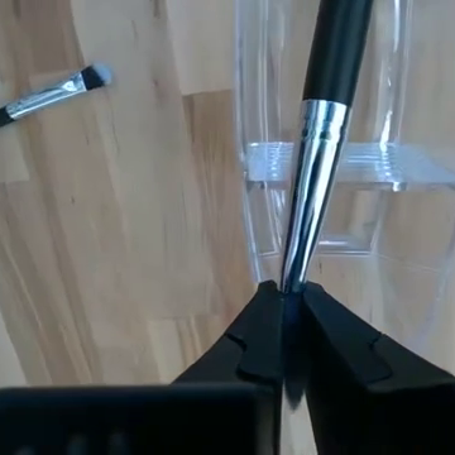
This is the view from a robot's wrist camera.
- what length is the silver ferrule @ [325, 114]
I need it in centimetres.
- ~4.5 centimeters
- please estimate depth for the silver ferrule @ [325, 114]
I need it in centimetres.
- ~9.4 centimeters
